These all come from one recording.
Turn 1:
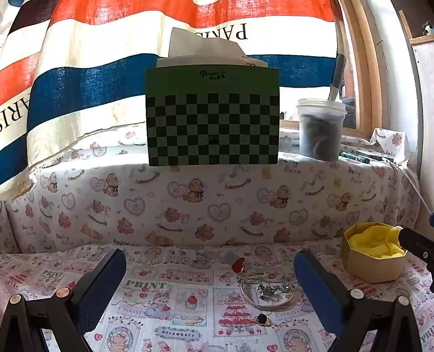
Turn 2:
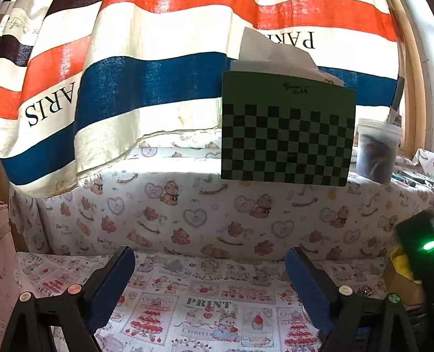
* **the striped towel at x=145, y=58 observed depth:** 8.2 inches
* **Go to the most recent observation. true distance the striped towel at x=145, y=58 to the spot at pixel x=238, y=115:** 5.5 inches
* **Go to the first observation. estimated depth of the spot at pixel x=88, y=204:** 11.1 inches
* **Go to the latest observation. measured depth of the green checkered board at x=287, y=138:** 8.7 inches
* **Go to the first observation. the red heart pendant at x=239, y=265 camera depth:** 9.9 inches
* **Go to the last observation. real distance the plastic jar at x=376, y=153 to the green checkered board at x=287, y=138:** 7.4 inches
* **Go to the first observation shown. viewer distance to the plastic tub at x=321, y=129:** 11.6 inches
